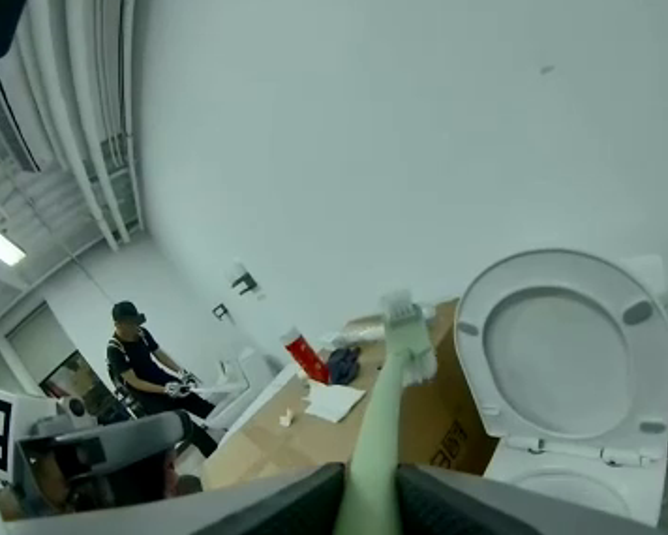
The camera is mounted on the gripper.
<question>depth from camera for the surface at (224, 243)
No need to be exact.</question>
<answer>Approximately 168 centimeters.</answer>
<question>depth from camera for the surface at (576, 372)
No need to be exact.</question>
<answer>Approximately 32 centimeters.</answer>
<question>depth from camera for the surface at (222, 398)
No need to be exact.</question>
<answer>Approximately 223 centimeters.</answer>
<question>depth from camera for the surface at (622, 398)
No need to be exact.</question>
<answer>Approximately 26 centimeters.</answer>
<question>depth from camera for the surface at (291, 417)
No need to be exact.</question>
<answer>Approximately 72 centimeters.</answer>
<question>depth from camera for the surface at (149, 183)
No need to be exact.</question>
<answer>Approximately 217 centimeters.</answer>
